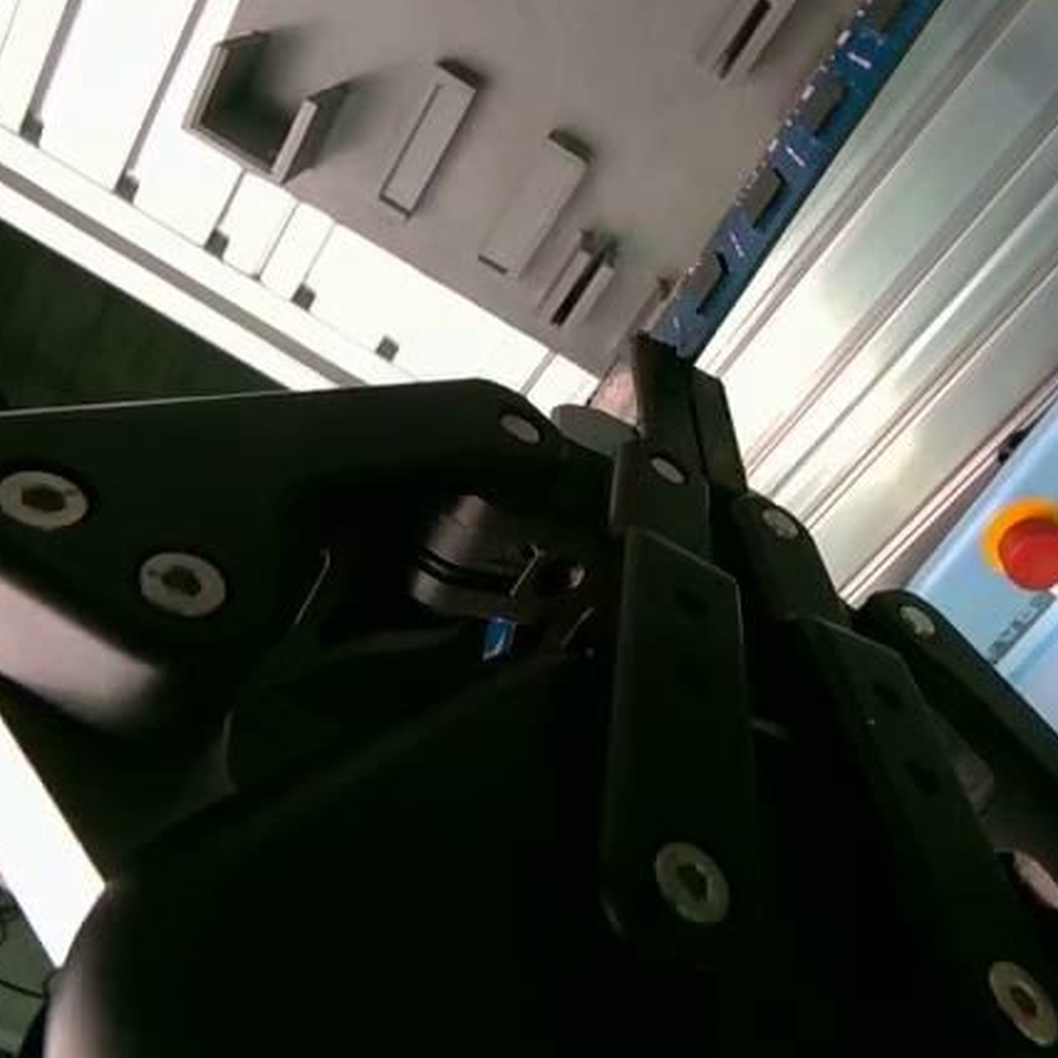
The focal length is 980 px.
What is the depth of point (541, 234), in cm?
37.1
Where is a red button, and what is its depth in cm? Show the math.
Location: (1039, 553)
Endpoints: (1021, 520), (1054, 587)
Size in the image = sqrt((1054 - 1021)^2 + (587 - 520)^2) = 75 px
Real size: about 3.0 cm
Depth = focal length * real size / size in the image = 980 * 3.0 / 75 = 39.2 cm
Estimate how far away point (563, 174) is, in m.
0.362
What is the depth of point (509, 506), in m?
0.107
